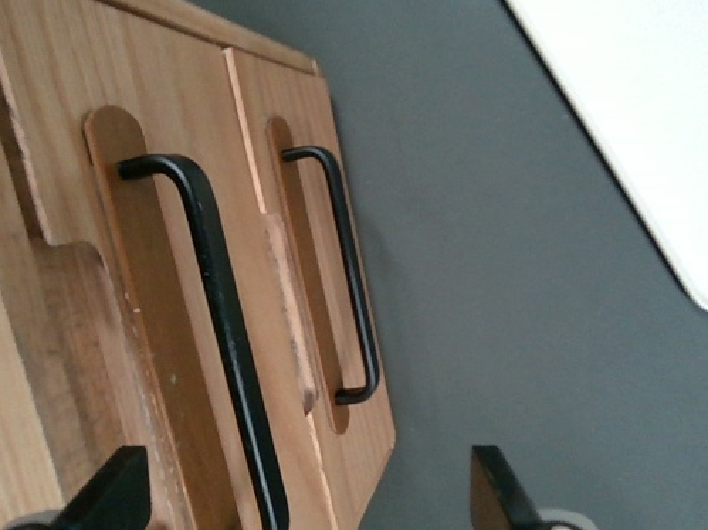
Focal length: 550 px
Operator: Which is farther out, the spot at (354, 284) or pixel (71, 19)? Use a full sentence.
Robot: In this photo, of the spot at (354, 284) and pixel (71, 19), the more distant one is the spot at (354, 284).
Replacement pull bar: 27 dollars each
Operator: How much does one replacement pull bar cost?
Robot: One replacement pull bar costs 27 dollars.
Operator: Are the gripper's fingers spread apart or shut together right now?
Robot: The gripper is open, with its fingers spread wide apart.
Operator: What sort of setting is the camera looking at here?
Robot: It shows a piece of wooden furniture with black handles beside a plain grey surface.
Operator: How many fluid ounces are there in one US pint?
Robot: There are 16 US fluid ounces in one US pint.
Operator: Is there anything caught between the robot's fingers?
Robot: Nothing
